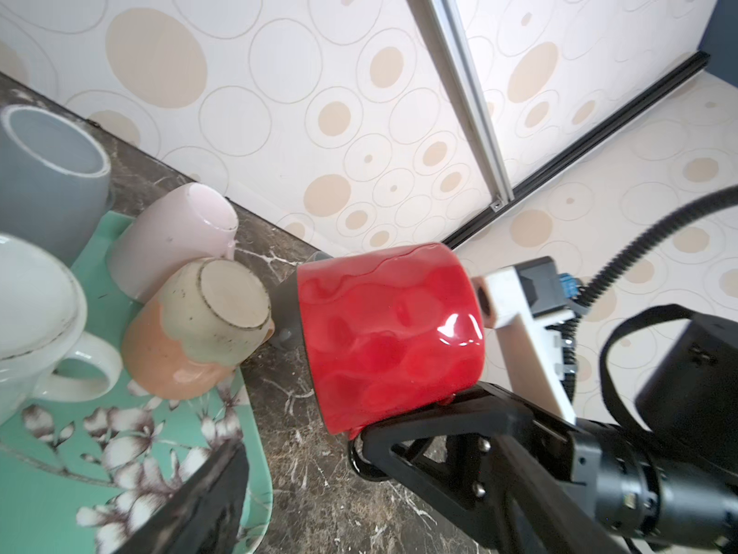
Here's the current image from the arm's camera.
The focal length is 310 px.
Query: What's the spacing between the jaw tips and the white mug located at <6, 298> in mm? Digits only.
Result: 187
Query: left/right + up/down from the gripper axis to the teal flowered tray located at <58, 485>
(in mm)
Result: 186 to the left, 102 down
Query: Still short of the red mug located at <390, 316> after the jaws advance 30 millimeters straight ahead? Write 1 for yes and 0 for no.
Result: 1
Query: Report fingertip-to-grey mug located at <21, 176> range. (in mm) Digits only.
Result: 238
